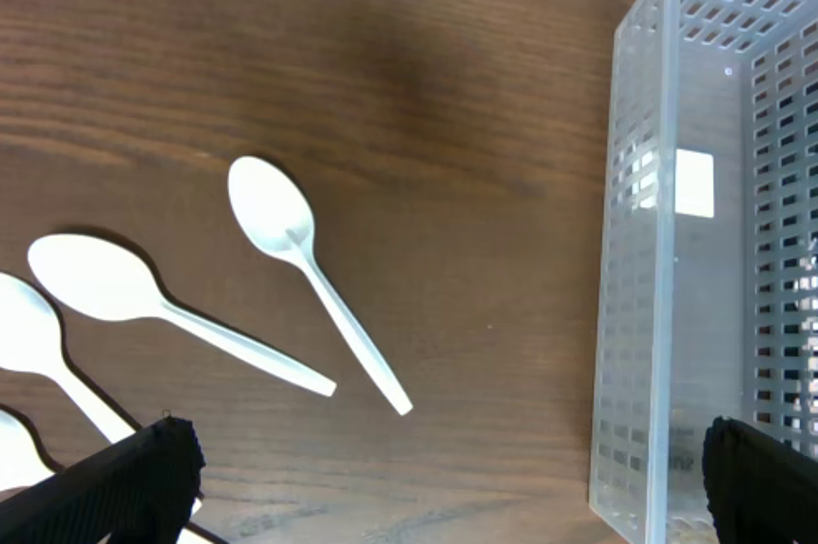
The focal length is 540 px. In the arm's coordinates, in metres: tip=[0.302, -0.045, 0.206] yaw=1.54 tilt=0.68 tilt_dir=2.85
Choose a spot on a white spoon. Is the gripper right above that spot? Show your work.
White spoon: pixel (88, 271)
Where the gripper would land: (363, 391)
Offset right in the picture ≈ -0.148 m
Offset up in the picture ≈ 0.061 m
Picture right, in the arm's axes = (cos(yaw), sin(yaw)) = (cos(1.54), sin(1.54)) = (0.031, 1.000)
Picture up, in the arm's axes = (-sin(yaw), cos(yaw)) = (-1.000, 0.031)
Move = offset right * picture right + offset up * picture up = -0.148 * (0.031, 1.000) + 0.061 * (-1.000, 0.031) = (-0.066, -0.146) m
Goal = tip + move = (0.302, -0.045) + (-0.066, -0.146) = (0.236, -0.191) m
Distance to move = sqrt((-0.066)^2 + (-0.146)^2) = 0.160 m
Lined up (within 0.02 m)? 0.160 >= 0.02, so no
